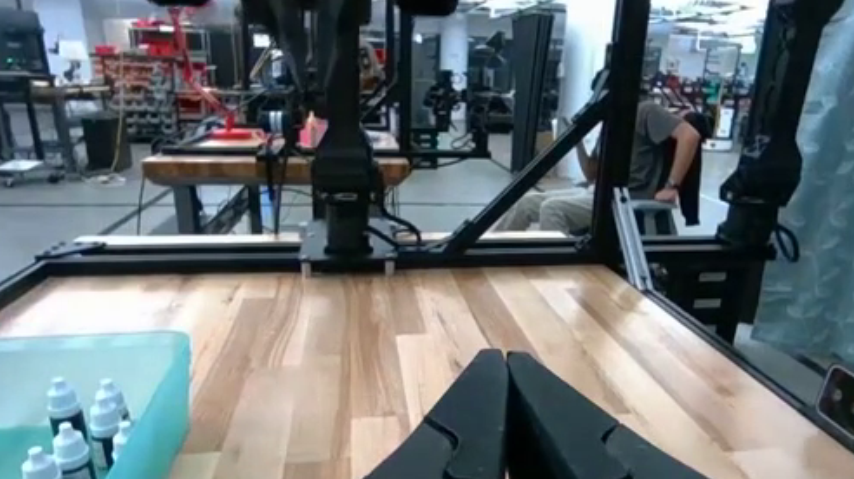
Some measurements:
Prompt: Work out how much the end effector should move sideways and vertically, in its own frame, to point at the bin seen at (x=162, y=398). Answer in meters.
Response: 0.199 meters left; 0.133 meters down

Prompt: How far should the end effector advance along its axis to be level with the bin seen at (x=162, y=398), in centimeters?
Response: 20.9 centimeters

